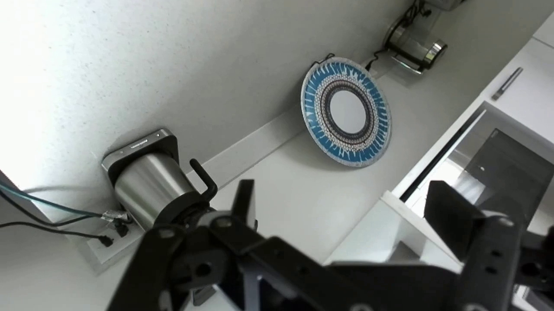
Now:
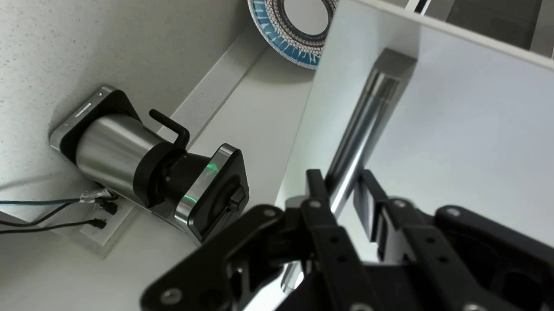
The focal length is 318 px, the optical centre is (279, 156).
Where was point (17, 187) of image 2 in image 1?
[58, 191]
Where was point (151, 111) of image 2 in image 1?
[192, 160]
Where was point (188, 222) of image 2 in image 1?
hidden
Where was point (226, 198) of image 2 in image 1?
hidden
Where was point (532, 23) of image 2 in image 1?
[540, 193]
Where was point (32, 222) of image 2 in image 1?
[54, 223]
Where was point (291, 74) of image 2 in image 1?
[319, 160]
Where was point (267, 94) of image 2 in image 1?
[292, 171]
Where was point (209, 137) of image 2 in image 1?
[229, 193]
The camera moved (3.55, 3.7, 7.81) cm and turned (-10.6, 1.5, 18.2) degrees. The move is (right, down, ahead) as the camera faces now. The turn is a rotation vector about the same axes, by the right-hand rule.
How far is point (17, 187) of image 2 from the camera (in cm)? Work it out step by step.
Same point in image 1: (58, 191)
Lens distortion: small
Without the rotation = (58, 191) rotated by (10.6, -1.5, -18.2) degrees = (64, 201)
Disparity in x = 64 - 17 = 47 px
Pixels from centre = 64 - 279 = -215 px
Depth = (focal length × move right - pixels from centre × move ahead) / disparity = (318 × 3.55 - (-215) × 7.81) / 47 = (1128.9 - (-1679.15)) / 47 = 2808.05 / 47 = 59.7 cm
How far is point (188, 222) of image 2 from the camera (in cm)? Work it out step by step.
Same point in image 1: hidden, so can't triangulate
Depth ≈ 54.1 cm
